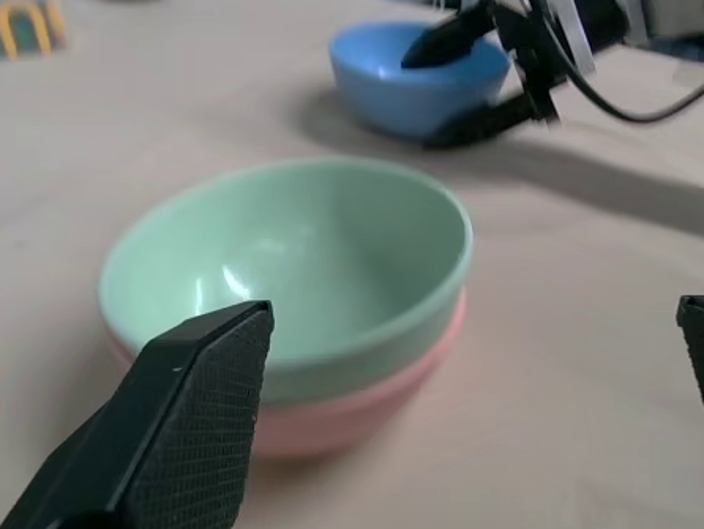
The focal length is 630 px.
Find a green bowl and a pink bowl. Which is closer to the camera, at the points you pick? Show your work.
Green bowl: pixel (354, 247), depth ≈ 28.1 cm
Pink bowl: pixel (299, 430), depth ≈ 19.6 cm
Comparison: 19.6 < 28.1
Answer: pink bowl
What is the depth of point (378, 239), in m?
0.276
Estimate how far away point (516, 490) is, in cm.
22.7
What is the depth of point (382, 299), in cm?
27.6
